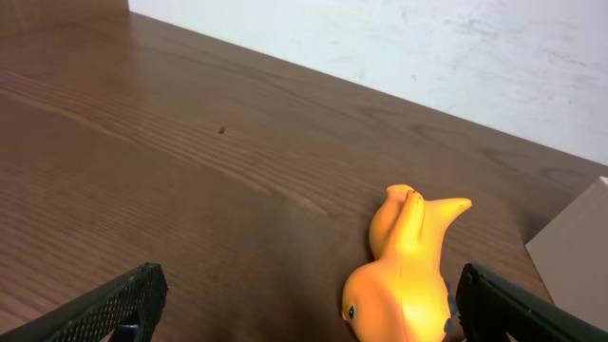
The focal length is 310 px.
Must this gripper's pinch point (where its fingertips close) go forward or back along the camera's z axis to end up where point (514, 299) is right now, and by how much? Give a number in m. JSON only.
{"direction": "back", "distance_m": 0.025}

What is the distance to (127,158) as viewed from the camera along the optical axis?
1.030ft

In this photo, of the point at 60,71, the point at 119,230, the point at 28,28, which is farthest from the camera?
the point at 28,28

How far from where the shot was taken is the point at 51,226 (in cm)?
24.0

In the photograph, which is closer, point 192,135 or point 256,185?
point 256,185

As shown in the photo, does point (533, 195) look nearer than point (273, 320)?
No

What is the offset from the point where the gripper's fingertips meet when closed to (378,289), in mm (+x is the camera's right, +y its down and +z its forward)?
(47, 41, 100)

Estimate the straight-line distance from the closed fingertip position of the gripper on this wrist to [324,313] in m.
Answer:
0.16

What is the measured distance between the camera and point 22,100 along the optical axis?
0.35 m

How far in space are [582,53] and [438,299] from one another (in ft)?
1.61

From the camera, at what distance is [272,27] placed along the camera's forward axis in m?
0.56

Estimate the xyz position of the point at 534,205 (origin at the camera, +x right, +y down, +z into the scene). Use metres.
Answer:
(0.297, 0.044, 0.398)

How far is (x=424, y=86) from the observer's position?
0.55m

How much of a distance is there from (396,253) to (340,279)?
6.4 centimetres

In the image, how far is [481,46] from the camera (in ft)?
1.59

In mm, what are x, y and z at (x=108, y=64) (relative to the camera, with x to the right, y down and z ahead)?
(-292, -159, 450)

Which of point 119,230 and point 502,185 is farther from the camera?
point 502,185

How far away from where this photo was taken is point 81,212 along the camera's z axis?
255mm

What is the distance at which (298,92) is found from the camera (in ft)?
1.65

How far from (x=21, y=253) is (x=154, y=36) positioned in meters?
0.47

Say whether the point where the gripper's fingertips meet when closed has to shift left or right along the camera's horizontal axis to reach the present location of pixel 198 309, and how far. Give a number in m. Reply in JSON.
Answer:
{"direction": "left", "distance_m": 0.076}

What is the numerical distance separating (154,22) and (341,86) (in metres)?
0.40

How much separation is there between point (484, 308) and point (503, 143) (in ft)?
1.72

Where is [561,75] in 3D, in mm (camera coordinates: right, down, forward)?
(399, -151, 477)

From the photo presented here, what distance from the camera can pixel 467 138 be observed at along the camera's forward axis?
0.51 m

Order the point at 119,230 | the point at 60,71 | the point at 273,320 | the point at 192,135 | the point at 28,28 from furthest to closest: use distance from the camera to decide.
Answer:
the point at 28,28, the point at 60,71, the point at 192,135, the point at 119,230, the point at 273,320

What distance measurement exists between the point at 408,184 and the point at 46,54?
53.3 centimetres
